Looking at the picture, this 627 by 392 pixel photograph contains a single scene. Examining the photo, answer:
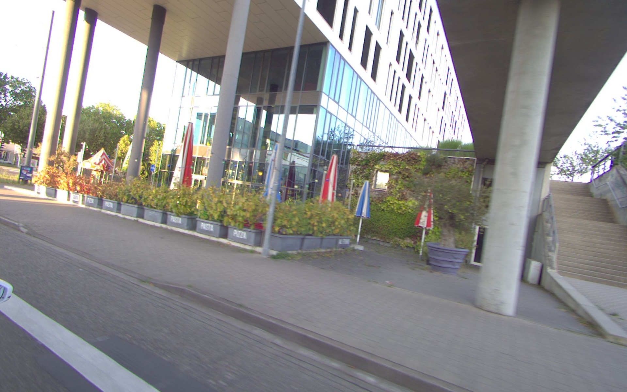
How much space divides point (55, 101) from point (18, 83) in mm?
61171

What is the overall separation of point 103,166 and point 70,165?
219cm

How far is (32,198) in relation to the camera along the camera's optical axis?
14138 millimetres

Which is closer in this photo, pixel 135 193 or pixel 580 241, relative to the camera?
pixel 135 193

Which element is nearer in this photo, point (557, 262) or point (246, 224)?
point (246, 224)

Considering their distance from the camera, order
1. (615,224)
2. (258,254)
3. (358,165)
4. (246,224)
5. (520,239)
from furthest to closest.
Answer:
(358,165) → (615,224) → (246,224) → (258,254) → (520,239)

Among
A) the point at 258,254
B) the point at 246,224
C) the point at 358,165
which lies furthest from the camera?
the point at 358,165

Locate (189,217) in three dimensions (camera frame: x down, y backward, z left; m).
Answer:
(0.38, -9.87, 3.83)

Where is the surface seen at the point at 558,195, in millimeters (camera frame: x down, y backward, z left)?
(-614, -21502, -16276)

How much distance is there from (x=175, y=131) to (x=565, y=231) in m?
24.3

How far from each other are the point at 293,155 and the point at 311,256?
10.5 metres

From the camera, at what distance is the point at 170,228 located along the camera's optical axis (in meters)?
10.3

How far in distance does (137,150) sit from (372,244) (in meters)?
14.6

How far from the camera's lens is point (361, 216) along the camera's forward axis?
1792 cm

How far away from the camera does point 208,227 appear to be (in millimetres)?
9283

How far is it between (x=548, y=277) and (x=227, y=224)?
10.8 metres

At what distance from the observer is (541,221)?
15.2 m

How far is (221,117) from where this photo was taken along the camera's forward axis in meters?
12.6

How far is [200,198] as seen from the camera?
9.52m

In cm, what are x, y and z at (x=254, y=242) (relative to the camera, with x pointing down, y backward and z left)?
(95, -841, 159)

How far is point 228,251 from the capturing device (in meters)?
8.06

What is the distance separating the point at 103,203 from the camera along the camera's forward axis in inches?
497

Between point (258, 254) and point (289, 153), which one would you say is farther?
point (289, 153)
